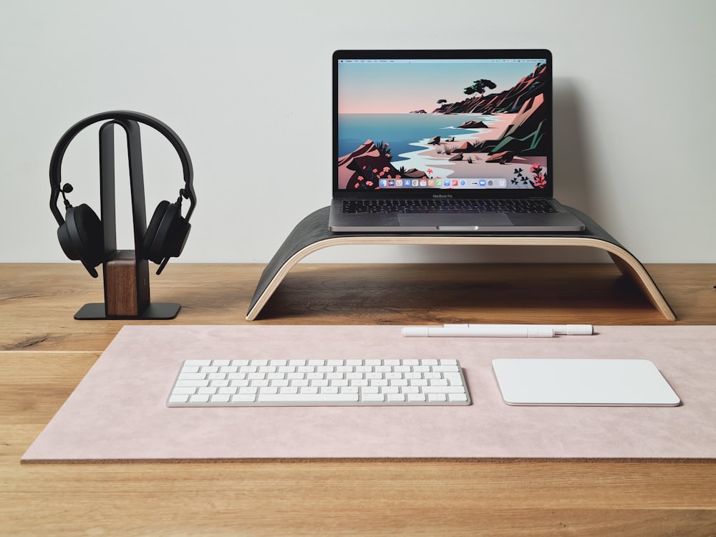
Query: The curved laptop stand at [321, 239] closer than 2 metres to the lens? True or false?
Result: true
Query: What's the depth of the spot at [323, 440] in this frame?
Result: 0.98 metres
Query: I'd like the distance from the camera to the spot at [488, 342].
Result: 1.18 metres
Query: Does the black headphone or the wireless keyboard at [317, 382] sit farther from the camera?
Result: the black headphone
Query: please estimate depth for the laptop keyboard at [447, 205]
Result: 1.37 metres
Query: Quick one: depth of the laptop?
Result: 1.42 metres
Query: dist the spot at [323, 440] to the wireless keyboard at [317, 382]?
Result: 0.10 metres
